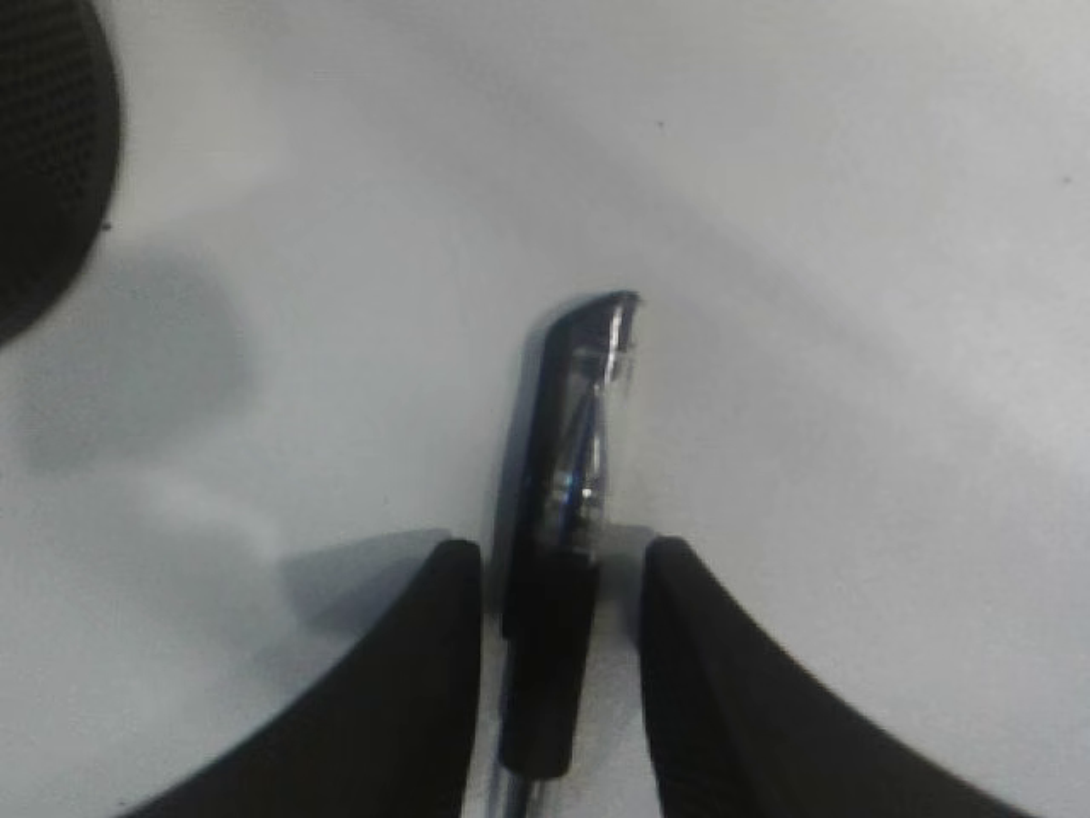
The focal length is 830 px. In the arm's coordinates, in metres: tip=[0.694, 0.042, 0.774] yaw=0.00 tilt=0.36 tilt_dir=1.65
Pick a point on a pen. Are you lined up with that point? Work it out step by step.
Pen: at (571, 513)
Where the gripper would land: (561, 601)
Offset right in the picture ≈ 0.001 m
Offset up in the picture ≈ 0.013 m
Picture right, in the arm's axes = (cos(yaw), sin(yaw)) = (cos(0.00), sin(0.00)) = (1.000, 0.000)
Picture up, in the arm's axes = (-sin(yaw), cos(yaw)) = (0.000, 1.000)
Move = offset right × picture right + offset up × picture up = 0.001 × (1.000, 0.000) + 0.013 × (0.000, 1.000) = (0.001, 0.013) m
Goal = tip + move = (0.694, 0.042) + (0.001, 0.013) = (0.695, 0.055) m
Length of the move = √(0.001² + 0.013²) = 0.013 m
Lined up (within 0.02 m)? 0.013 < 0.02, so yes
